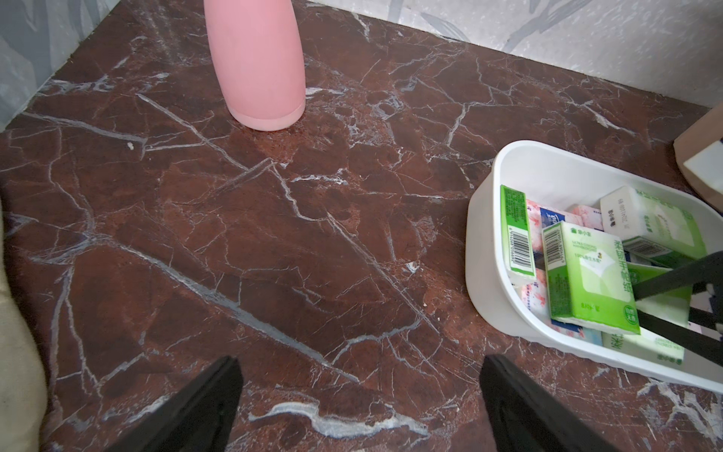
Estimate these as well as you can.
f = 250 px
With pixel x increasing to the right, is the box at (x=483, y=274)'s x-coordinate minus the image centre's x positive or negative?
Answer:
positive
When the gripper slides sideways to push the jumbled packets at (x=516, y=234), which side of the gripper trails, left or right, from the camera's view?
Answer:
left
